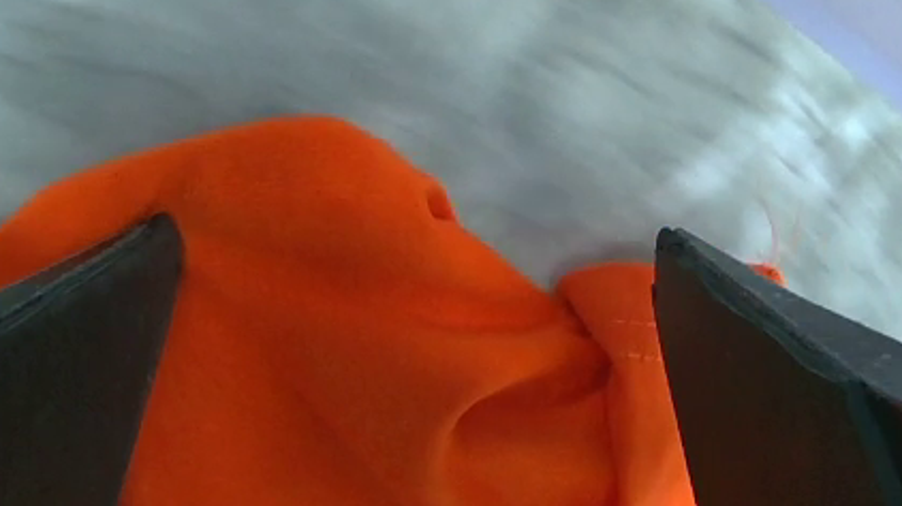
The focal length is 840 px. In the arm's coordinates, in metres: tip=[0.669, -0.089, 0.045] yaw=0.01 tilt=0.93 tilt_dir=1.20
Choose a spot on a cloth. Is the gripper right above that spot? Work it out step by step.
Cloth: pixel (411, 449)
Going straight down, the gripper lands at: (403, 240)
Error right in the image ≈ 0.000 m
Error up in the image ≈ -0.036 m
Image right, in the arm's axes = (cos(yaw), sin(yaw)) = (cos(0.01), sin(0.01)) = (1.000, 0.010)
Image up, in the arm's axes = (-sin(yaw), cos(yaw)) = (-0.010, 1.000)
Move = error right × image right + error up × image up = 0.000 × (1.000, 0.010) + (-0.036) × (-0.010, 1.000) = (0.000, -0.036) m
Goal = tip + move = (0.669, -0.089) + (0.000, -0.036) = (0.669, -0.125) m
Distance to move = √(0.000² + (-0.036)²) = 0.036 m
Lined up (within 0.02 m)? 0.036 ≥ 0.02, so no
